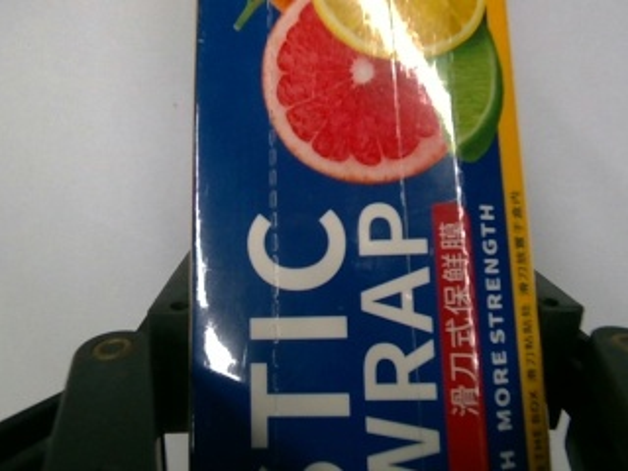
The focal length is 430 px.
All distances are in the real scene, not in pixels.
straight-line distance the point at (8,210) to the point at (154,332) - 9 cm.
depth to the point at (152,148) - 12 cm.
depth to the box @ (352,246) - 5 cm.
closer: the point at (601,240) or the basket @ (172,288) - Not in the image.
